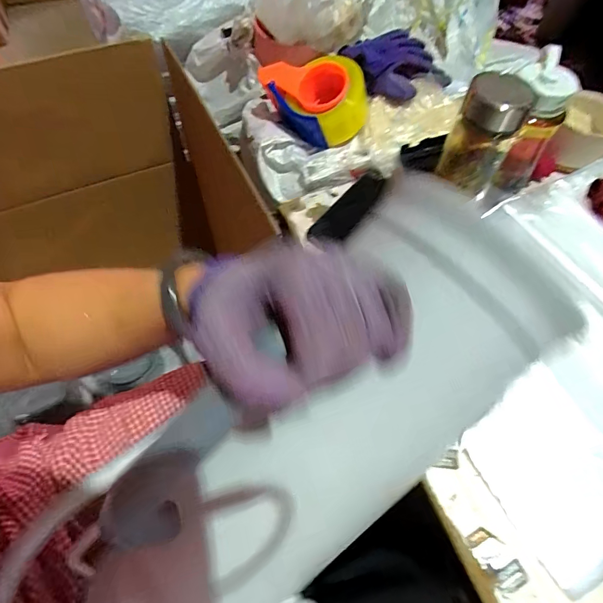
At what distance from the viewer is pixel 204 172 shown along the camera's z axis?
1298mm

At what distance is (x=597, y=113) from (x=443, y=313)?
0.622m

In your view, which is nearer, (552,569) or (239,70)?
(552,569)

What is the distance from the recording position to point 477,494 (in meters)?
0.410

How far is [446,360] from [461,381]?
19 mm

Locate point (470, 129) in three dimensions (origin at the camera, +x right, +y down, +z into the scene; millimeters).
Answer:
(196, -198, 469)

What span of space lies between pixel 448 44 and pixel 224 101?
0.444 meters

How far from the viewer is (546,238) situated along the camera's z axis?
53.7 cm

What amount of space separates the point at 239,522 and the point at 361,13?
73.9 centimetres

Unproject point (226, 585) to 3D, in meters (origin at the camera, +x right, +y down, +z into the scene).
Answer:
(-0.048, 0.181, 0.259)

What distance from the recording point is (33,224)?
0.902m

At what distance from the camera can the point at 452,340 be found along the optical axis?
0.243 meters

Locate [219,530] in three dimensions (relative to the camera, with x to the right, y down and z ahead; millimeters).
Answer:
(-52, 144, 256)

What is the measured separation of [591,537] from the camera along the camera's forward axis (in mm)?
385

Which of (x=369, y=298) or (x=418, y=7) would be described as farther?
(x=418, y=7)

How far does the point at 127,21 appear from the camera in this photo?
0.844 m

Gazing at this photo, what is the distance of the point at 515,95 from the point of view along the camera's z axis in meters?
0.438

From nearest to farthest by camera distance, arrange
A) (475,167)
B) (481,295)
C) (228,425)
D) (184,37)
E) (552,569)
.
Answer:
(228,425)
(481,295)
(552,569)
(475,167)
(184,37)

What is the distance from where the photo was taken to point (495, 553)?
38.3 cm

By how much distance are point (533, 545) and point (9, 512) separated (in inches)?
19.56

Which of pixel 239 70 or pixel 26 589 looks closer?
pixel 26 589

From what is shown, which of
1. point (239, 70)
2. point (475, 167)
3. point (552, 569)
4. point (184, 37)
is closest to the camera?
point (552, 569)

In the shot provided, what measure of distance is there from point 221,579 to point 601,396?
0.439m
